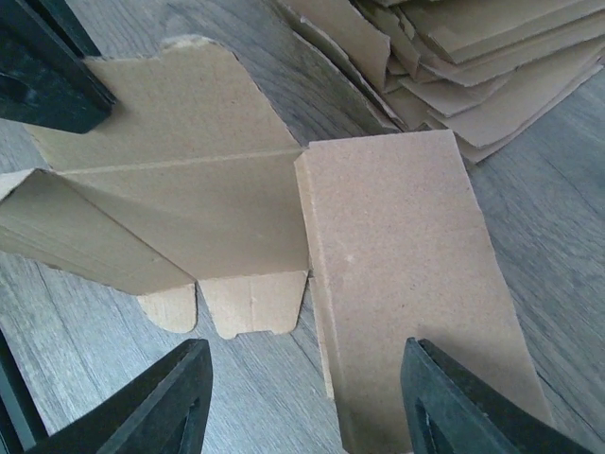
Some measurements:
[INFO] the spot at pixel (250, 378) depth (from camera): 26.7 cm.
[INFO] the spot at pixel (458, 284) / the spot at pixel (451, 262) distance: 0.6 cm.
[INFO] spatial distance the spot at pixel (445, 175) to the spot at pixel (250, 378): 21.3 cm.
[INFO] the spot at pixel (328, 293) depth: 10.3 cm.
[INFO] measured depth of the spot at pixel (458, 284): 10.3 cm.
[INFO] camera depth of the spot at pixel (451, 262): 10.5 cm.
[INFO] est. distance the spot at pixel (61, 361) to the spot at pixel (25, 345): 3.4 cm.
[INFO] the spot at pixel (61, 361) distance from viewpoint: 27.5 cm.
